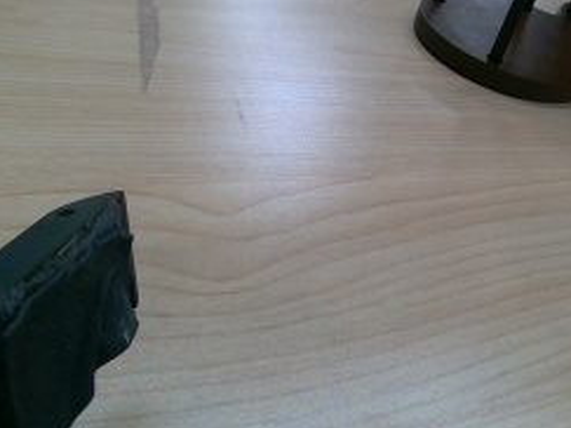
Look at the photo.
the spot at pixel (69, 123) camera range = 0.183 m
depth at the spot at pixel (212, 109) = 0.202 m
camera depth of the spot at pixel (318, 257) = 0.157 m
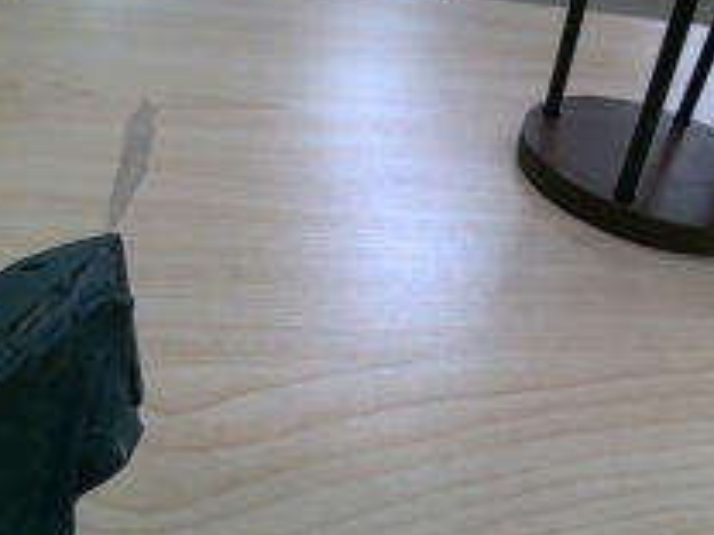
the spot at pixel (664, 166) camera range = 0.277 m
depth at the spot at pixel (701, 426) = 0.182 m
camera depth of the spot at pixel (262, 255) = 0.220 m
